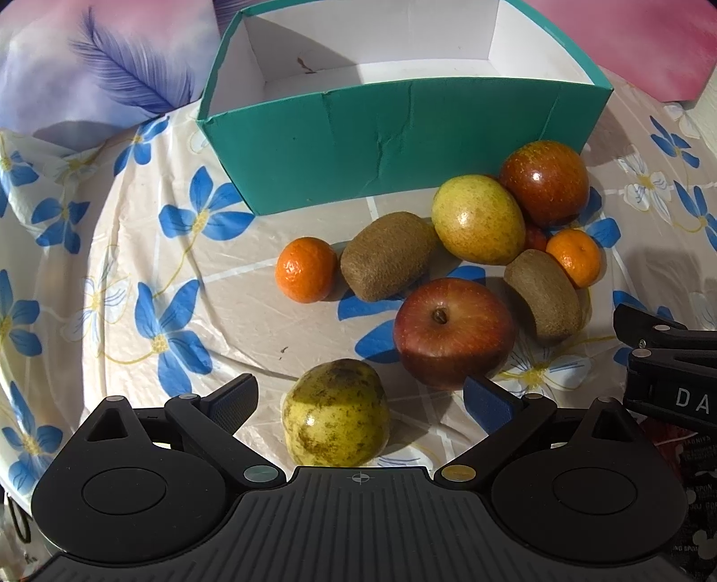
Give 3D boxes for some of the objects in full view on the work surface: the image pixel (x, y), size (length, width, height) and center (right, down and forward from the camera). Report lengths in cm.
1. brown kiwi: [550, 302]; [6.1, 4.0, 3.3]; [12.1, 0.7, 20.3] cm
2. yellow green fruit: [474, 217]; [6.3, 4.7, 5.5]; [7.9, -4.1, 21.3] cm
3. orange tangerine: [305, 270]; [3.8, 3.4, 4.3]; [-3.1, -0.9, 21.8] cm

